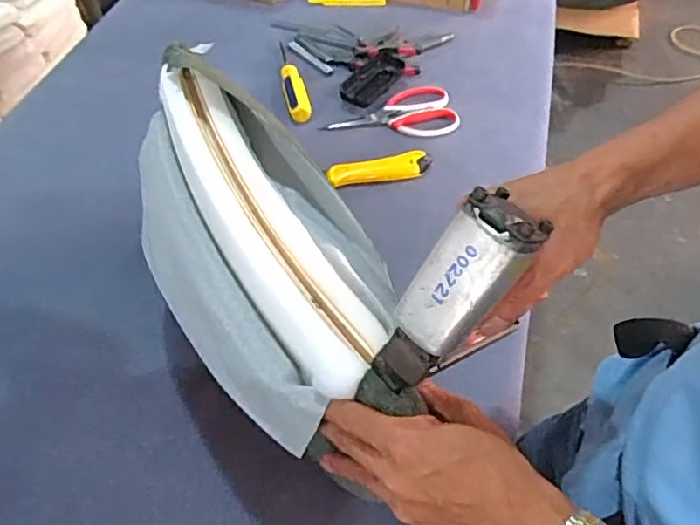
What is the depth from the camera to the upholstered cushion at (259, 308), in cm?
46.1
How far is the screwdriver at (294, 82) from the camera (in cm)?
86.7
